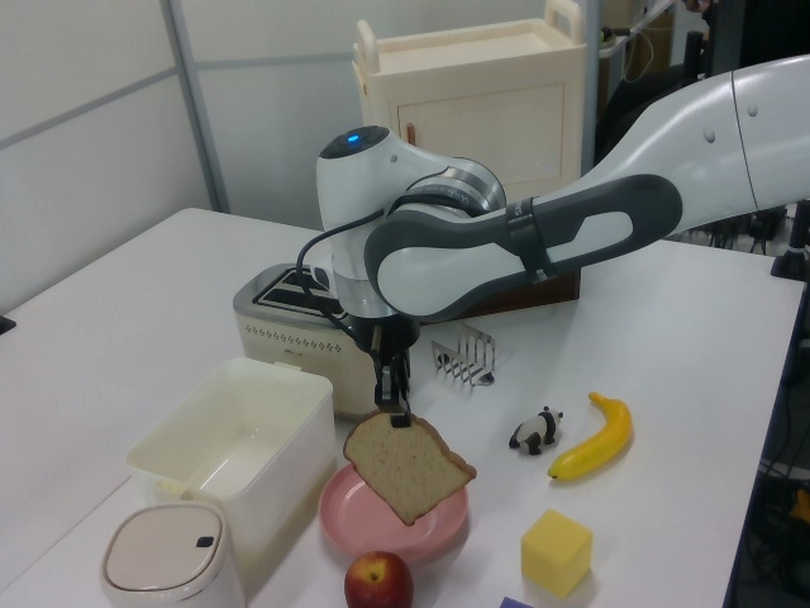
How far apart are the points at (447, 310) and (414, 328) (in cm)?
17.5
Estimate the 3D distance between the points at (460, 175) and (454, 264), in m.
0.114
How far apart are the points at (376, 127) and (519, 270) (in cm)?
21.3
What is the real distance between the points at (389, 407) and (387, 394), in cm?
2.4
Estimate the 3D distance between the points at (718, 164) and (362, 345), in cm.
40.0
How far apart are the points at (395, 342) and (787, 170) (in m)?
0.405
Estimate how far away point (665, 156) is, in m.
0.573
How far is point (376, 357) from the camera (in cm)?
81.9
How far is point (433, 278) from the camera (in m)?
0.623
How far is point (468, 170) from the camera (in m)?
0.706
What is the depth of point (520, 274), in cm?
61.7
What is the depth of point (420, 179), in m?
0.702
